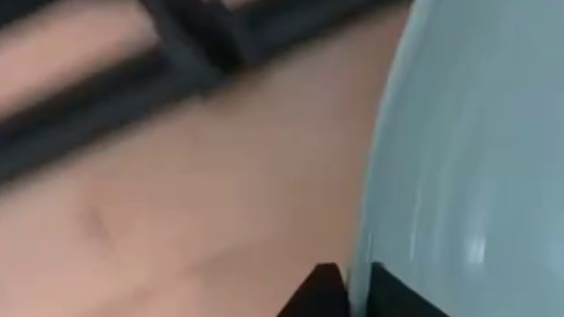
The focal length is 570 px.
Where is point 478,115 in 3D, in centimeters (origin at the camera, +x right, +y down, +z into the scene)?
(4.4, -1.0, 12.8)

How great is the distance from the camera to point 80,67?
18.9cm

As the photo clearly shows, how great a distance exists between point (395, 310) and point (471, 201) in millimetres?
57

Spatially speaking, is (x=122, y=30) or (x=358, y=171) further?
(x=358, y=171)

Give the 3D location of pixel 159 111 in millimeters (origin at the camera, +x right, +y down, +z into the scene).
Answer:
(-42, -16, 198)

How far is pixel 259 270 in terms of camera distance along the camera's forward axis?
0.21 meters

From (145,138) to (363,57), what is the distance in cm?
8.5

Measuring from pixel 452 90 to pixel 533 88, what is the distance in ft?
0.08

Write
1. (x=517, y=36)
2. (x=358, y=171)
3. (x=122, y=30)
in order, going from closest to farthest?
(x=517, y=36), (x=122, y=30), (x=358, y=171)

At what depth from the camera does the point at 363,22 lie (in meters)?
0.21

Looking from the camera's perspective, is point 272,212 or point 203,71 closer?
point 203,71

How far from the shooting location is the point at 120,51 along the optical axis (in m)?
0.18

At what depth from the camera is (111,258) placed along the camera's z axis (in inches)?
8.29

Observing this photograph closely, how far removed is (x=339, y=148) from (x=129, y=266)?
88 mm

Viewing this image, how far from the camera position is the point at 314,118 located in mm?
208

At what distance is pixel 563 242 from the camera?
0.14m

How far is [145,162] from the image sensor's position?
21.1 centimetres

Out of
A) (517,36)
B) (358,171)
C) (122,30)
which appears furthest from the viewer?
(358,171)

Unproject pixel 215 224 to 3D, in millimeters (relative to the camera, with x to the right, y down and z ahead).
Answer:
(-24, 24, 209)

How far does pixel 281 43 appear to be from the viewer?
0.641 ft

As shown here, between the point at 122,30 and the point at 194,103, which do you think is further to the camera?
the point at 194,103

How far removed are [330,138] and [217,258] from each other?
0.06 metres

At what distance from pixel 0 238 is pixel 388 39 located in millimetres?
160
